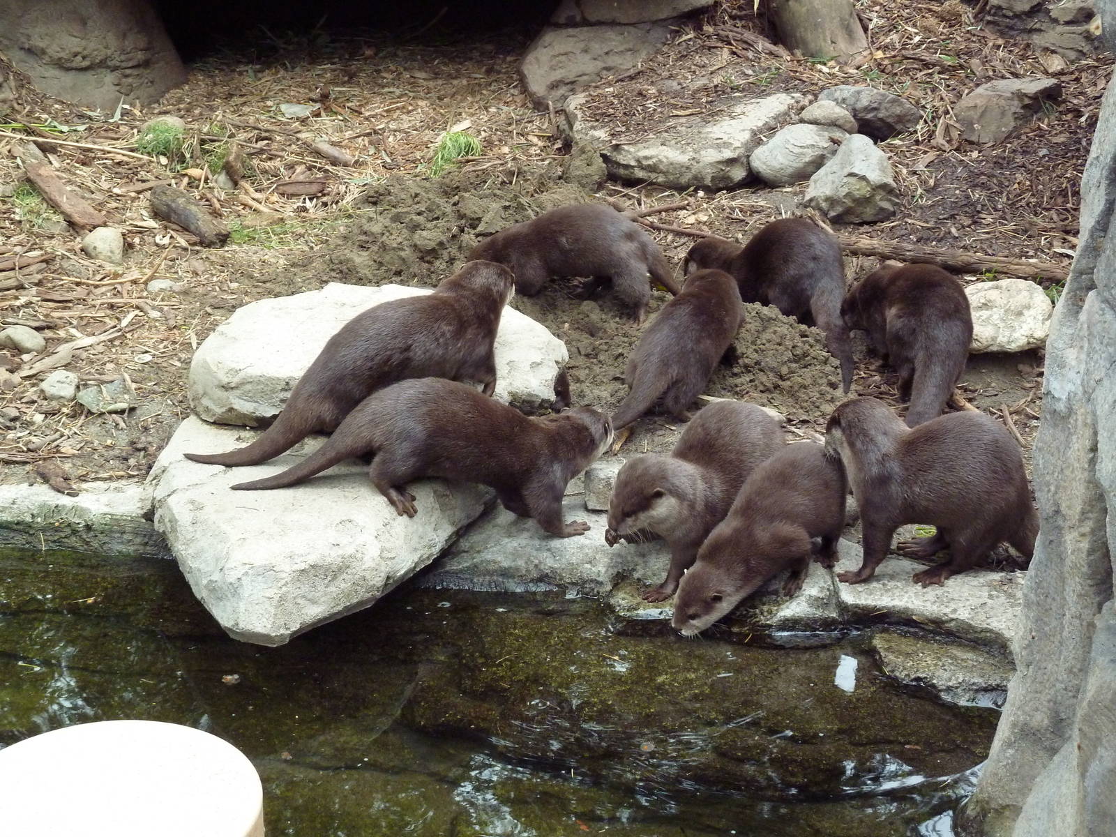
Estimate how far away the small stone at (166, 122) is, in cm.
525.9
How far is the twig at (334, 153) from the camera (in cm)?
564.5
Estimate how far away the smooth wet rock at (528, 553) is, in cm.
385.4
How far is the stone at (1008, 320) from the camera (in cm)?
478.5
